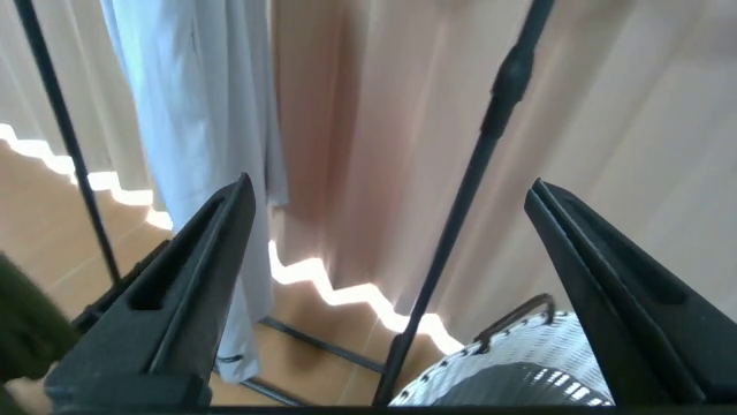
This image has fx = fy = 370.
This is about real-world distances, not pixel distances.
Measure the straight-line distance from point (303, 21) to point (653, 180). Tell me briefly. roughly 63.6 centimeters
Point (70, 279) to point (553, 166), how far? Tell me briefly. 113.5 centimeters or so.
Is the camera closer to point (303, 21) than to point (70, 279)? yes
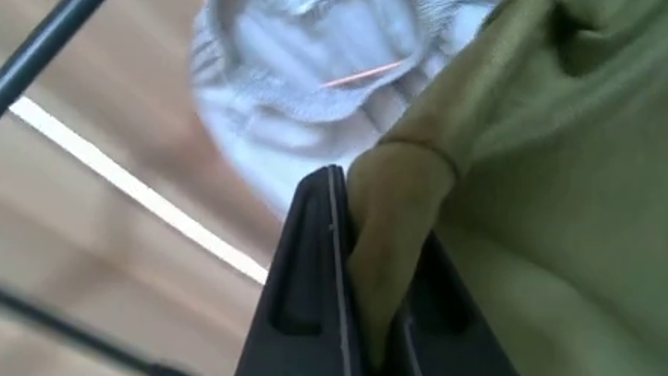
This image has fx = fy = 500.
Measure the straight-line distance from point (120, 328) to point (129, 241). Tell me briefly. roughly 13.3 centimeters
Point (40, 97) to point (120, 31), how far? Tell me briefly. 11.4 centimeters or so.
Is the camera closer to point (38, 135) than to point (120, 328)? yes
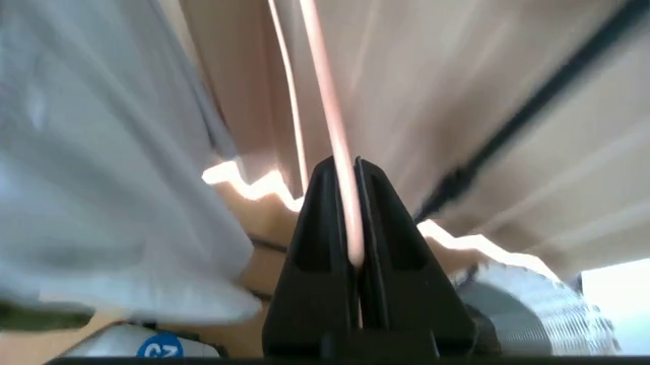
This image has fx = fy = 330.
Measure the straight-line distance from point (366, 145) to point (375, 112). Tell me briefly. roughly 12.2 centimeters
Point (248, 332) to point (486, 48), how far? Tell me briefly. 88.3 centimeters or so.
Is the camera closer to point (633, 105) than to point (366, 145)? yes
